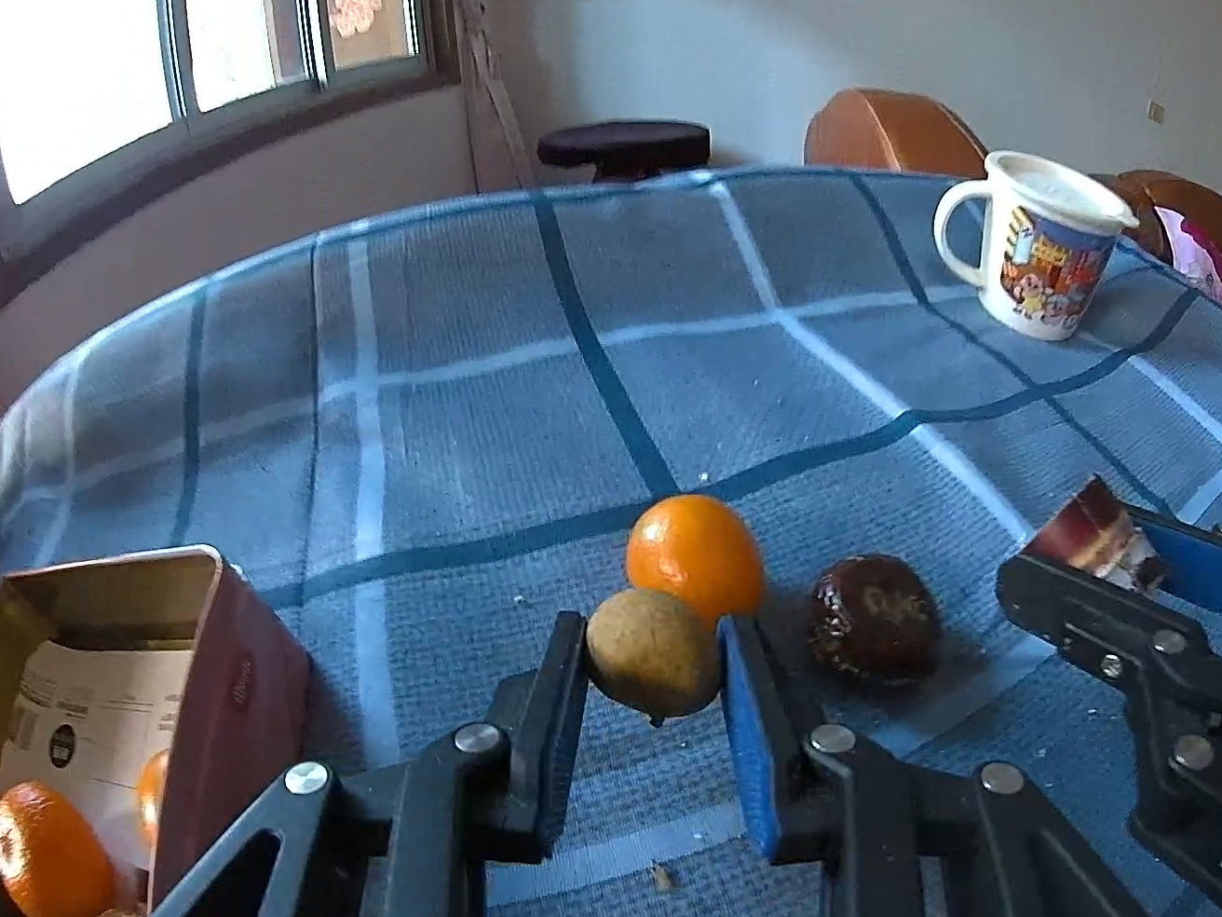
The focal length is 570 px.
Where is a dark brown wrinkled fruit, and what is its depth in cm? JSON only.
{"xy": [875, 618], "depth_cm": 13.0}
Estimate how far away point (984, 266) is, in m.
0.30
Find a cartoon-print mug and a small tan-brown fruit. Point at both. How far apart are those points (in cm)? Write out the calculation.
Cartoon-print mug: at (1038, 254), depth ≈ 25.1 cm
Small tan-brown fruit: at (651, 652), depth ≈ 10.3 cm
Difference in the image plane ≈ 27.3 cm
Depth difference = 25.1 - 10.3 = 14.8 cm
Straight-line distance = sqrt(difference in the image plane^2 + depth difference^2) = sqrt(27.3^2 + 14.8^2) = 31.1 cm
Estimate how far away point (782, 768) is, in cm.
7.4
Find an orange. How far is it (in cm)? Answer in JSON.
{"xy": [693, 554], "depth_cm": 14.4}
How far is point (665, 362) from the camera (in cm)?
25.3
